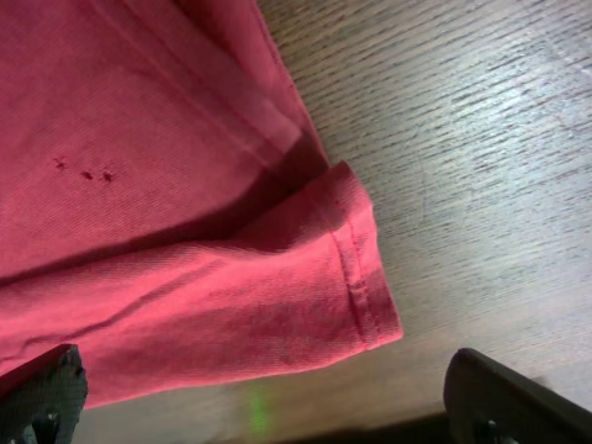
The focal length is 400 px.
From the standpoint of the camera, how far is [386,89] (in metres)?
0.118

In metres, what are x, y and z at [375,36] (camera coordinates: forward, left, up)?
(0.108, -0.021, 0.050)

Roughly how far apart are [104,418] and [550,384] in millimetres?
263

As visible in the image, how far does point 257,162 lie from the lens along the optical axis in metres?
0.125

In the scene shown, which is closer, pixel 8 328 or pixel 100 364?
pixel 8 328

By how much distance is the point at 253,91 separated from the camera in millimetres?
110

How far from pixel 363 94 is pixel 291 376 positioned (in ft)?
0.512

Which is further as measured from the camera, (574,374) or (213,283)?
(574,374)

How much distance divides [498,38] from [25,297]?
0.591 ft

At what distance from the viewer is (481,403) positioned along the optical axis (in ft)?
0.276

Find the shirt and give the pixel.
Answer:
(355, 284)

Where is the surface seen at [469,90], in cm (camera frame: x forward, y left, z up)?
(12.1, -5.1, 3.9)

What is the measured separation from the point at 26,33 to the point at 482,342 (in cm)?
22.4

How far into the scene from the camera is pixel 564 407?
6.8 cm

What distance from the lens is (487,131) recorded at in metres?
0.130

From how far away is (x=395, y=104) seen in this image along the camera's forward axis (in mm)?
121

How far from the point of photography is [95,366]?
0.179 m
